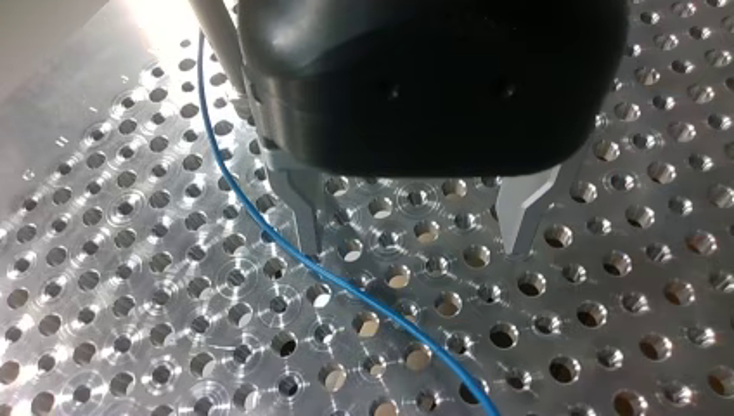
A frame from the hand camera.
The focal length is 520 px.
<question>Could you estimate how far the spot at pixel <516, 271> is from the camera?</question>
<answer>17.6 centimetres.</answer>
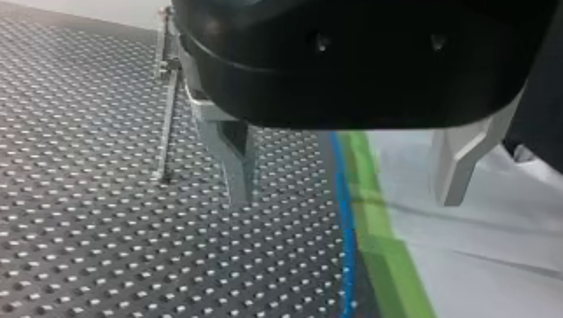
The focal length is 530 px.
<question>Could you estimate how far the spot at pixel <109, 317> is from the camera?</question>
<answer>37.4 centimetres.</answer>
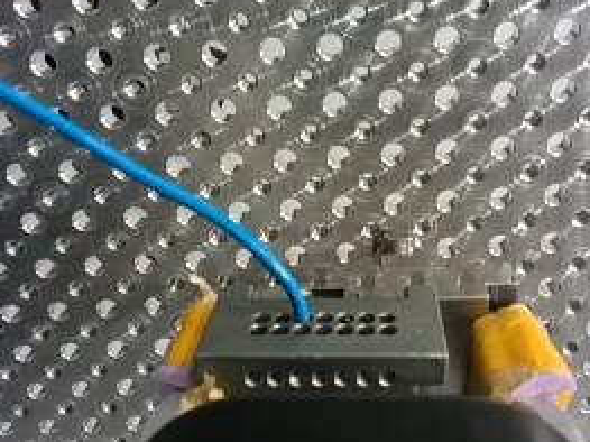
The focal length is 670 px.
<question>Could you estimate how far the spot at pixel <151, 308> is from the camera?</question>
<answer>28.7 centimetres.</answer>
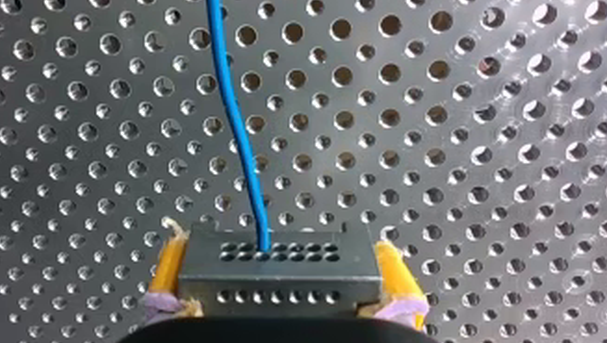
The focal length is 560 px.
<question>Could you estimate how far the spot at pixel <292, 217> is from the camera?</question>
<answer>28.0 centimetres.</answer>
